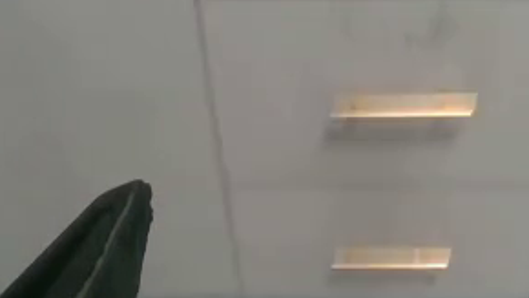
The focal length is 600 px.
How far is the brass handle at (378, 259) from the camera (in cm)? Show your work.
True span ≈ 15.6 cm
Opposite edges: (332, 259), (449, 259)
Apparent span = 449 - 332 = 117 px
Depth = focal length * true span / apparent span = 600 * 15.6 / 117 = 80.0 cm
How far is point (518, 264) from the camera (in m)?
0.802
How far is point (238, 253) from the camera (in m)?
0.789
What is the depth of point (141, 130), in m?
0.656
